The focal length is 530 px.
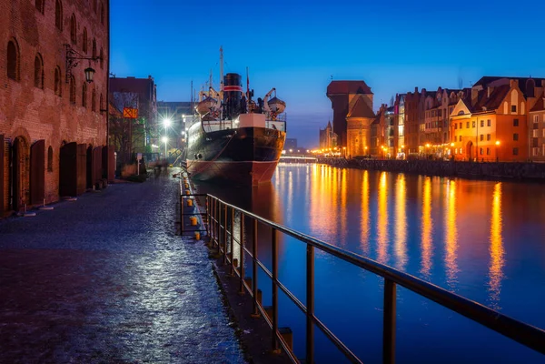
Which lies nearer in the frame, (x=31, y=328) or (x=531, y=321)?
(x=31, y=328)

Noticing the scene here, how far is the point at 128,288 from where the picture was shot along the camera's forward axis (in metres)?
7.78

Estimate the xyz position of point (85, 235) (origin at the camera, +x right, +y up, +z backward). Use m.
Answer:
(-4.65, -1.32, -13.19)

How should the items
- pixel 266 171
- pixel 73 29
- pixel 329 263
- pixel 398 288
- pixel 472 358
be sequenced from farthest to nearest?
pixel 266 171, pixel 73 29, pixel 329 263, pixel 398 288, pixel 472 358

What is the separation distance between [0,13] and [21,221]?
6.46 meters

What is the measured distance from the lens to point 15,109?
59.1 ft

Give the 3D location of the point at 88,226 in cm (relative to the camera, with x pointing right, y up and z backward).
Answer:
(-522, -125, -1502)

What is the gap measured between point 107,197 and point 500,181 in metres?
43.4

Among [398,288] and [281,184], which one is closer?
[398,288]

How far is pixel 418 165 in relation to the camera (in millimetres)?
79812

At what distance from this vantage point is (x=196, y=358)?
4957 mm

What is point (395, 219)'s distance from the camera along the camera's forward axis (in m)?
25.9

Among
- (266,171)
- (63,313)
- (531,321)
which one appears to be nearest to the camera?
(63,313)

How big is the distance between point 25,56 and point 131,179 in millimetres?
22808

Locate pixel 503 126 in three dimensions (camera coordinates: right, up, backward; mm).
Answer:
(33369, 8064, -76438)

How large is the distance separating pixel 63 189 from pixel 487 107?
70.1 meters

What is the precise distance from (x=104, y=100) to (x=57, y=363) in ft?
105

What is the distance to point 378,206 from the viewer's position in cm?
3225

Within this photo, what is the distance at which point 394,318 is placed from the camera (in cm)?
294

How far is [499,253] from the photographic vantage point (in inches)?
669

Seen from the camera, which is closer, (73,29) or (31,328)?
(31,328)

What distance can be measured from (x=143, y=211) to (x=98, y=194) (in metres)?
9.90

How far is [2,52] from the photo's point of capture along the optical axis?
16.6 m
